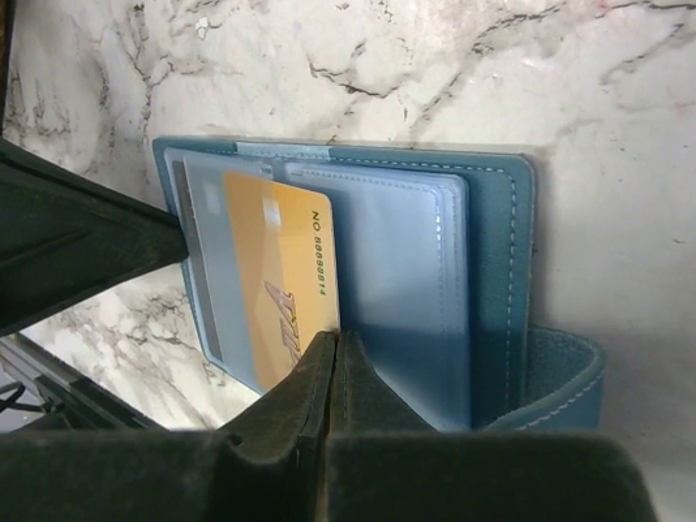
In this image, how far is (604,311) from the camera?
4.25 inches

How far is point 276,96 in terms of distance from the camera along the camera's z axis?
15.4cm

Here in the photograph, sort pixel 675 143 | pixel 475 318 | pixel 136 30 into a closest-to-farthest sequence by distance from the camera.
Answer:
pixel 675 143 < pixel 475 318 < pixel 136 30

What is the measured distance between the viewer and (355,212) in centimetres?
13.4

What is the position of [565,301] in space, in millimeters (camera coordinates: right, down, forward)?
(49, 9, 113)

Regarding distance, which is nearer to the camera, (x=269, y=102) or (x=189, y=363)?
(x=269, y=102)

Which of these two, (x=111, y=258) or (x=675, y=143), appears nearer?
(x=675, y=143)

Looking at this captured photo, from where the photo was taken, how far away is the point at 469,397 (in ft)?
0.416

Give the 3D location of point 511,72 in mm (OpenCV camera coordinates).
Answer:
(33, -39, 104)

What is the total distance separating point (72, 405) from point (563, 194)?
1.609 feet

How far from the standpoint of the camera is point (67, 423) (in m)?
0.462

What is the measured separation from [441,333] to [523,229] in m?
0.033

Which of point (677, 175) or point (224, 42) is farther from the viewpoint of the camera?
point (224, 42)

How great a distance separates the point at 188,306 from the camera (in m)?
0.244

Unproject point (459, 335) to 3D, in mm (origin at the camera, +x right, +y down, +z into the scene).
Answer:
(27, 18, 121)

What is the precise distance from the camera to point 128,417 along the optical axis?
1.269 ft

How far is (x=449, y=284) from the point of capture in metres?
0.119

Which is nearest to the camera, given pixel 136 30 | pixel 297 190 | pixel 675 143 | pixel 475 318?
pixel 675 143

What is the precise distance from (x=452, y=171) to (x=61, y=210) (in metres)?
0.142

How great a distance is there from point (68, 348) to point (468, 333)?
406mm

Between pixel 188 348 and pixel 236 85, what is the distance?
0.485ft

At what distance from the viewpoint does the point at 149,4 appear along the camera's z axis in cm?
18.0

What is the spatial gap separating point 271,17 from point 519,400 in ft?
0.398
